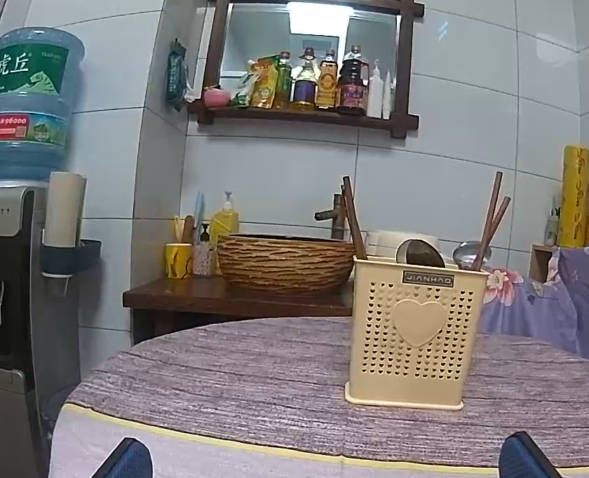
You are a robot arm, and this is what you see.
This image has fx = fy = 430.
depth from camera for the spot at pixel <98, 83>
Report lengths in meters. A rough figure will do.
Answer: 1.06 m from the camera.
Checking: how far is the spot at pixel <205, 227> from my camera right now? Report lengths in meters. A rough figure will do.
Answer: It's 1.46 m away.
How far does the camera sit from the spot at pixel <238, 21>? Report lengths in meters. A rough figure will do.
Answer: Close to 1.46 m.
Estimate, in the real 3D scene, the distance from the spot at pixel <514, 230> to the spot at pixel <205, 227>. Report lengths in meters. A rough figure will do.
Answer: Somewhere around 1.11 m.
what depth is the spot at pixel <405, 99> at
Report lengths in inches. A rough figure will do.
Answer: 55 in.
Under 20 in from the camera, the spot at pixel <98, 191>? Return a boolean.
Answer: false
